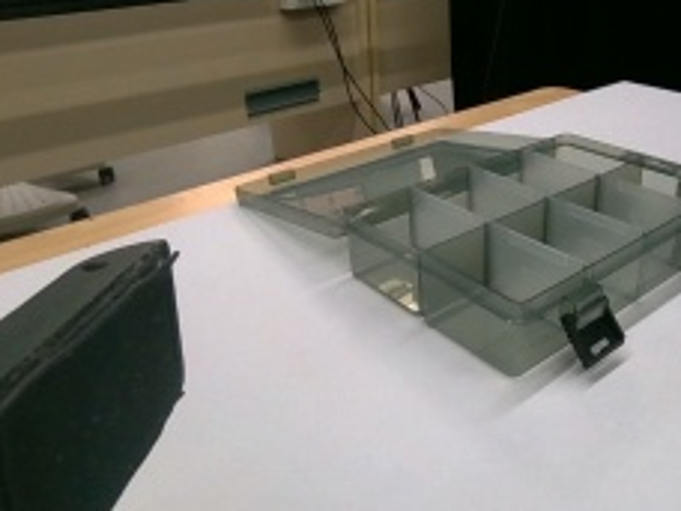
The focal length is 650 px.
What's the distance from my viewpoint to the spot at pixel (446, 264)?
29.6 cm or so.

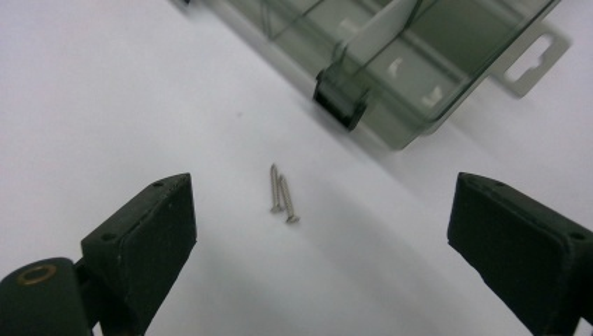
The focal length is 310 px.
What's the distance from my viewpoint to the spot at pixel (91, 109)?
16.0 cm or so.

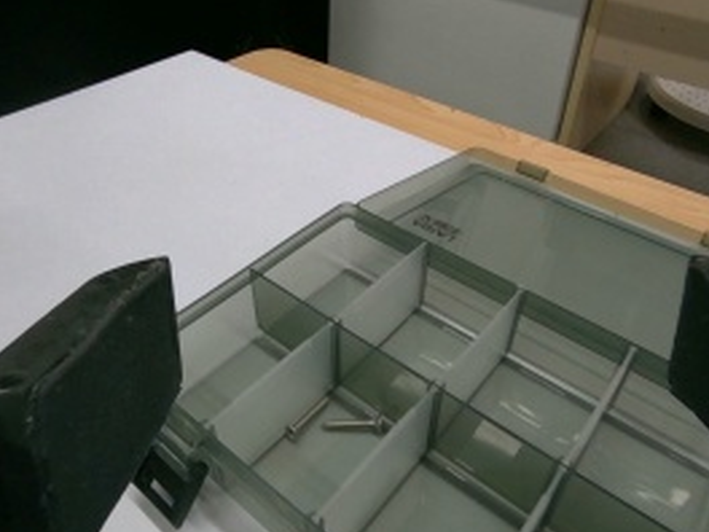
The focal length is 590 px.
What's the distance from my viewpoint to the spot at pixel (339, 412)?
24.3 cm or so.

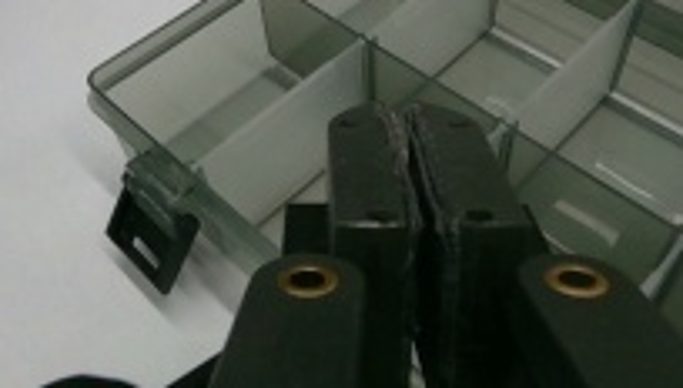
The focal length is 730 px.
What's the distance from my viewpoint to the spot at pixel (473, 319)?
7.9 cm or so.

